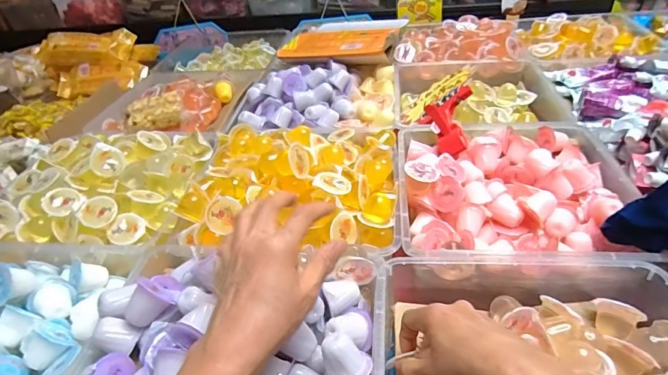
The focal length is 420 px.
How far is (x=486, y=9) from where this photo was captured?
5.843 ft

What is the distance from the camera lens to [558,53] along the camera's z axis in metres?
0.961

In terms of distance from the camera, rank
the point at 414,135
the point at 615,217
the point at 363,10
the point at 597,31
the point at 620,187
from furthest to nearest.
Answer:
the point at 363,10
the point at 597,31
the point at 414,135
the point at 620,187
the point at 615,217

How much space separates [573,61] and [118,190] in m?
0.940

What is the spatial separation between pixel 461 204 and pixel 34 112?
956 mm

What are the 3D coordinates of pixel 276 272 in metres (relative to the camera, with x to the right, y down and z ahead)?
(-0.042, 0.063, 0.310)

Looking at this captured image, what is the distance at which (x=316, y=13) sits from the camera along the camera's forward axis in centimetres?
193.8

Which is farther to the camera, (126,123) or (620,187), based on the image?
(126,123)

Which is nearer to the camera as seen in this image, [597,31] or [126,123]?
[126,123]

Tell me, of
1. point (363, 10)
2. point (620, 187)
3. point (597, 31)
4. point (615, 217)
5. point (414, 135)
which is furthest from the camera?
point (363, 10)

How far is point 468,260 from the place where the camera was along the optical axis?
1.581 feet

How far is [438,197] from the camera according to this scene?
57.0 cm

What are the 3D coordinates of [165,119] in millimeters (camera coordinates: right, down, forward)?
(-316, -128, 794)

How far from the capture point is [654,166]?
1.814ft

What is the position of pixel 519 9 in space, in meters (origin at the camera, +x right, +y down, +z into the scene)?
(0.761, -0.733, 1.736)

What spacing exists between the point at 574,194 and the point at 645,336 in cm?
21.2

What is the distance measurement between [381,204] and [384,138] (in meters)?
0.175

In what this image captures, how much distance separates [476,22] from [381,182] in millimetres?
722

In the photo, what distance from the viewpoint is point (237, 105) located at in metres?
0.885

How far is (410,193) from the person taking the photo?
0.613 meters

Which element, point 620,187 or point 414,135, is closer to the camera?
point 620,187

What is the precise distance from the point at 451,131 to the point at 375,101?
0.233m

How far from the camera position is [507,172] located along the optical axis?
0.635 metres
